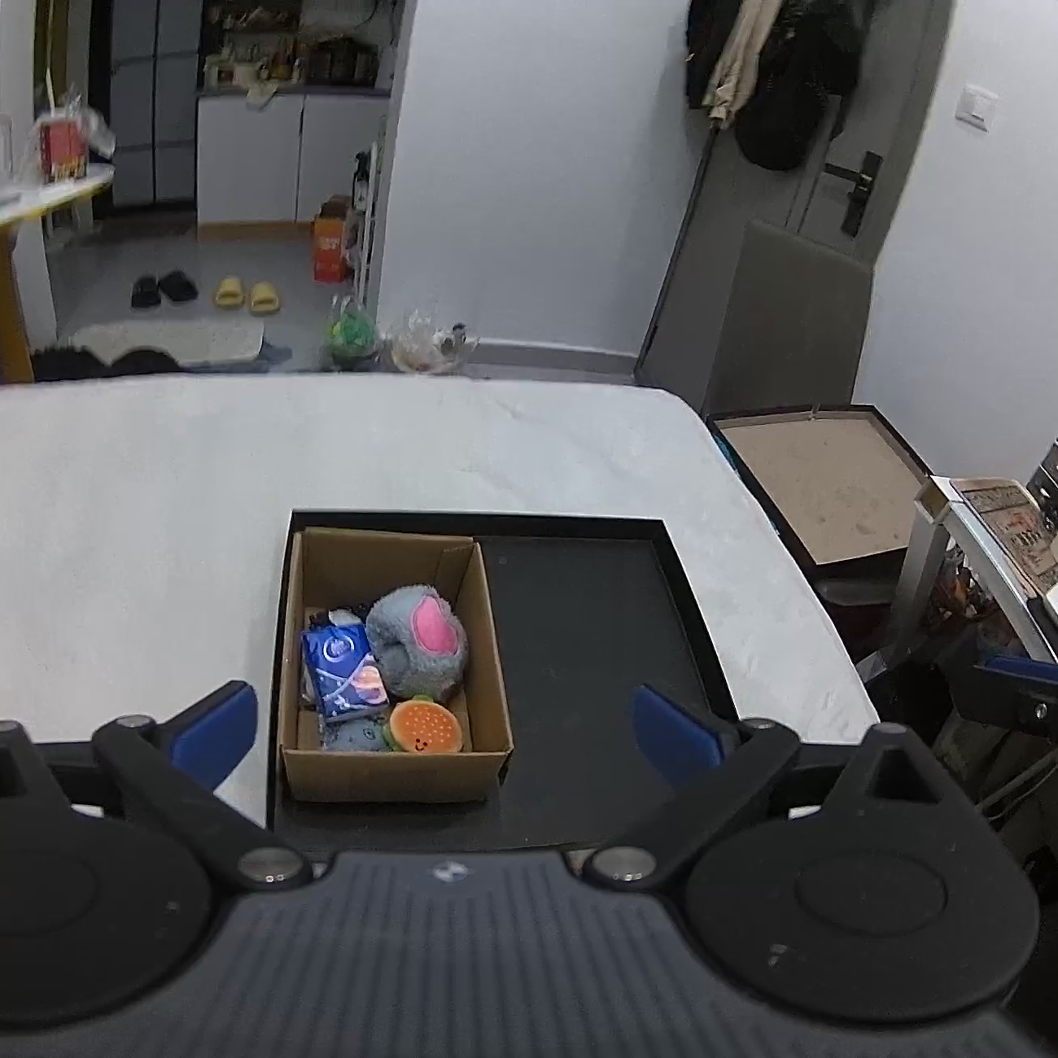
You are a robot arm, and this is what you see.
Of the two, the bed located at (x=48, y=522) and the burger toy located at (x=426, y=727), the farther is the bed.
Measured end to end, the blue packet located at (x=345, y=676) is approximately 0.071 meters.
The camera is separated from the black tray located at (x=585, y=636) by 0.526 meters.
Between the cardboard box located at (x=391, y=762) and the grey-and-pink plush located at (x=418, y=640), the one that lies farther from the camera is the grey-and-pink plush.
